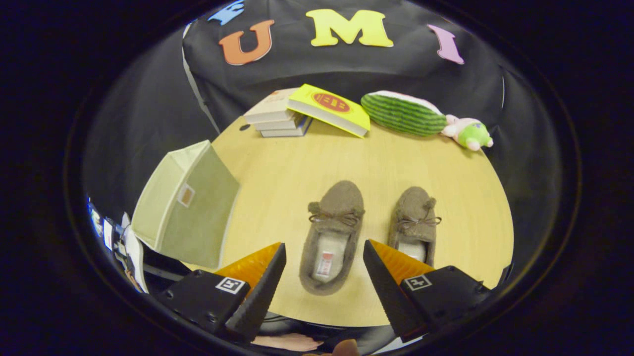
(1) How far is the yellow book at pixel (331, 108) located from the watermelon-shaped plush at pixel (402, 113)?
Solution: ~8.7 inches
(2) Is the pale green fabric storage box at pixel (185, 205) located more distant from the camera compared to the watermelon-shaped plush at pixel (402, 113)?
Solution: no
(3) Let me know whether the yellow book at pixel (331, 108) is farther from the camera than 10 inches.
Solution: yes
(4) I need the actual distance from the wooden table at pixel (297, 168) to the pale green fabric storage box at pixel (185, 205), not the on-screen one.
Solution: ~11.4 inches
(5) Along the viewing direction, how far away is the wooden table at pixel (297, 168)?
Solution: ~16.5 inches
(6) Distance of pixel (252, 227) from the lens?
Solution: ~12.6 inches
